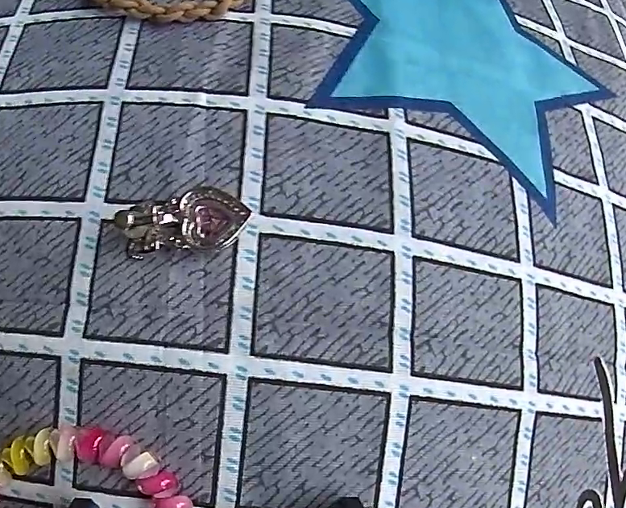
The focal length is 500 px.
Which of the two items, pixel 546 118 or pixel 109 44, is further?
pixel 546 118

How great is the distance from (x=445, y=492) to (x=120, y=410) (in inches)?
3.32

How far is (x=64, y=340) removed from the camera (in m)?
0.106

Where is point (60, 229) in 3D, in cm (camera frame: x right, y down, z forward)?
(-6.3, -0.9, 11.5)

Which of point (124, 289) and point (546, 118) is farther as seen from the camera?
point (546, 118)

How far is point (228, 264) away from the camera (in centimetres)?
12.0

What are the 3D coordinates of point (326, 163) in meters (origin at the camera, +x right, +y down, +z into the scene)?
(0.004, -0.025, 0.135)

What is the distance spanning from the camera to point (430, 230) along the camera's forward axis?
0.442 ft

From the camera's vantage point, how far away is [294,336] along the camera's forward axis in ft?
0.386

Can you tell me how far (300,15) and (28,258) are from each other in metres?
0.113

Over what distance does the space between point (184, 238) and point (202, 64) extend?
0.186ft

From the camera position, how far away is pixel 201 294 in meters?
0.117

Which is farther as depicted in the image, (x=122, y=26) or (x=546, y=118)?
(x=546, y=118)

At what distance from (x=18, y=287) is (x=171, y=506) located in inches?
2.62

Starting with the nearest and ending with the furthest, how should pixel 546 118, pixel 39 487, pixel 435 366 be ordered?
1. pixel 39 487
2. pixel 435 366
3. pixel 546 118

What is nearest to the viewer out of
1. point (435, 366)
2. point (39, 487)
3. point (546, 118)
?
point (39, 487)

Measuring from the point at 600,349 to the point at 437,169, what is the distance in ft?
0.244

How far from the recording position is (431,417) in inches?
4.67

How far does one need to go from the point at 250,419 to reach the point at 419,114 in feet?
0.334

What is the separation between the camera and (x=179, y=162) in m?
0.127

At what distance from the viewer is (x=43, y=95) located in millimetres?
127

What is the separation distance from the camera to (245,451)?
0.107 m

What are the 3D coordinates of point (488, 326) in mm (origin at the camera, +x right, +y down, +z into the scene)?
(48, 17, 130)
